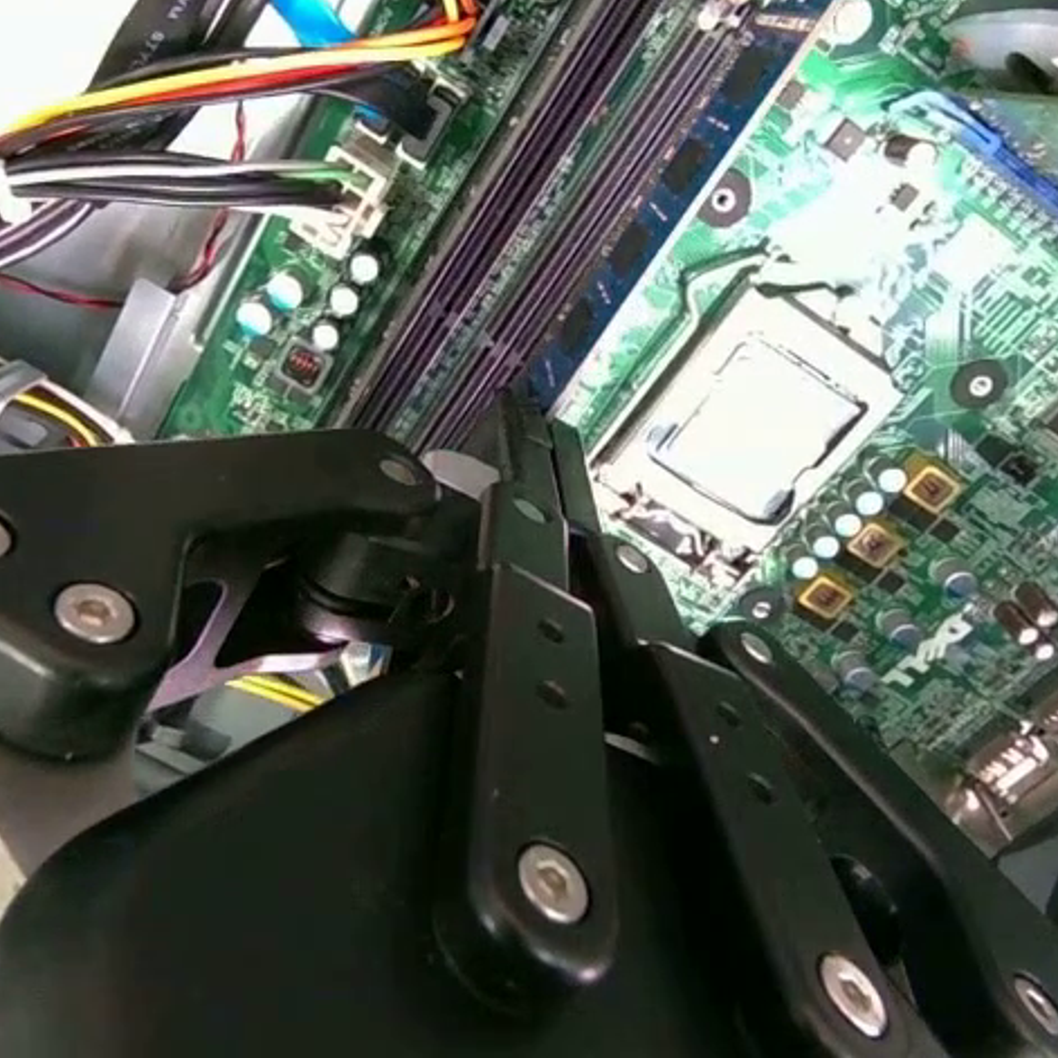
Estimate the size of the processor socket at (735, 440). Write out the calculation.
Actual size ≈ 5.5 cm
Edges: (674, 514), (830, 327)
Size in the image = √((830 − 674)² + (514 − 327)²) = 244 px
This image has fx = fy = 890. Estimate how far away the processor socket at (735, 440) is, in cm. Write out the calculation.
Depth = focal length × actual size ÷ size in the image = 890 × 5.5 ÷ 244 = 20.1 cm
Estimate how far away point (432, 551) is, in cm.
11.2
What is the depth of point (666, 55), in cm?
17.2
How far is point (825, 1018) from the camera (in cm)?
6.2
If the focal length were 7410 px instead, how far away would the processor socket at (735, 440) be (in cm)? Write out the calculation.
Depth = focal length × actual size ÷ size in the image = 7410 × 5.5 ÷ 244 = 167.0 cm
